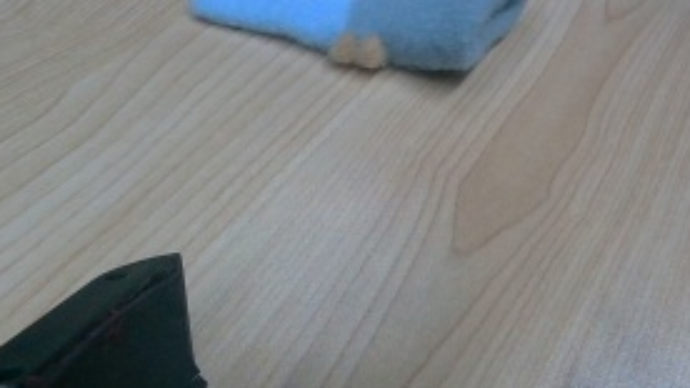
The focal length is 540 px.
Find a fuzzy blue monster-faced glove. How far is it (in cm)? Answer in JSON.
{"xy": [403, 13], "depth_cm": 17.1}
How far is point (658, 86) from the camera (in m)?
0.18
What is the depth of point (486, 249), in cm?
13.8
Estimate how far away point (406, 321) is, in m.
0.12
